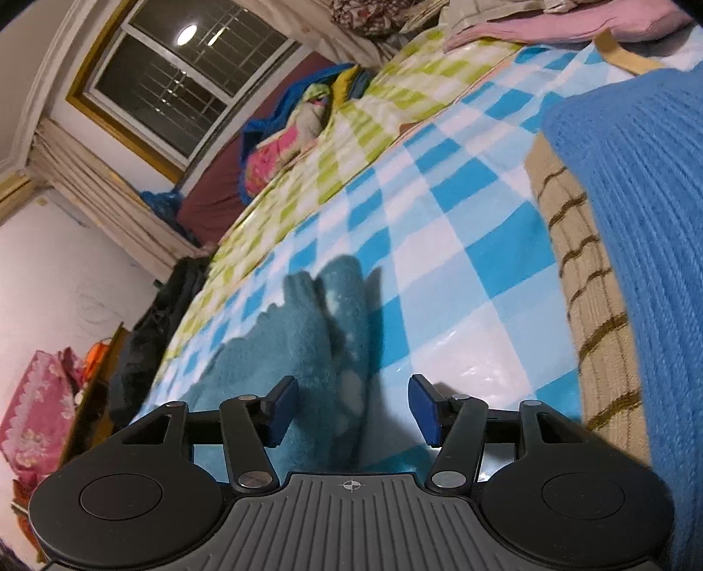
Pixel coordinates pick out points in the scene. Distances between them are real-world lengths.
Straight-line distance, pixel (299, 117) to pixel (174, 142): 4.3 ft.
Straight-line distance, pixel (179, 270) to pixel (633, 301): 3.9 ft.
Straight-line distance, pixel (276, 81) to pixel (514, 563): 7.4 ft.
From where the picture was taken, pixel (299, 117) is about 5.1 ft away.
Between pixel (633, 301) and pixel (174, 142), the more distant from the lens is pixel (174, 142).
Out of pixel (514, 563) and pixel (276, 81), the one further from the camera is pixel (276, 81).
